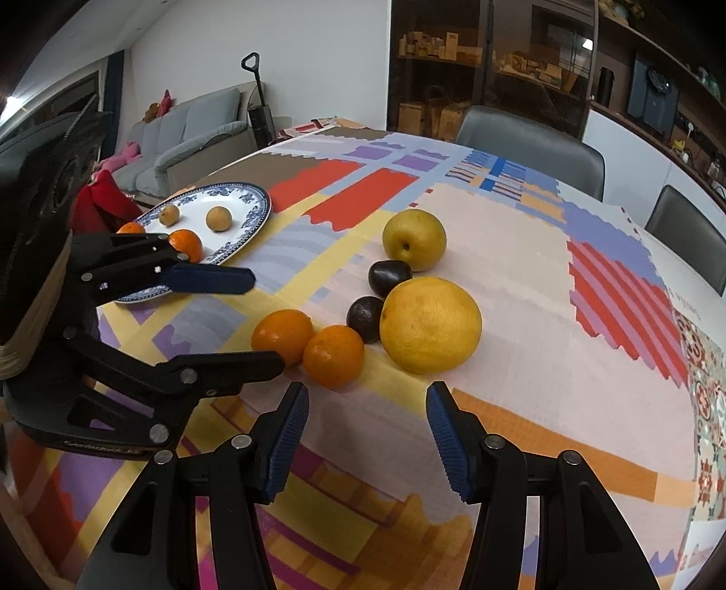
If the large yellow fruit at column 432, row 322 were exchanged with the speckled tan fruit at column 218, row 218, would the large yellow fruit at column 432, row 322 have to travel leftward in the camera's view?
Yes.
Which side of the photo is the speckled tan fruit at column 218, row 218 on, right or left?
Left.
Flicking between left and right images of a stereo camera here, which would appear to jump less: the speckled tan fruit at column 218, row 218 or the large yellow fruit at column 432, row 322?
The speckled tan fruit.
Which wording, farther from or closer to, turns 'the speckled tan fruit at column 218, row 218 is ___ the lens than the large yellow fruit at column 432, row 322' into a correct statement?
Farther from.
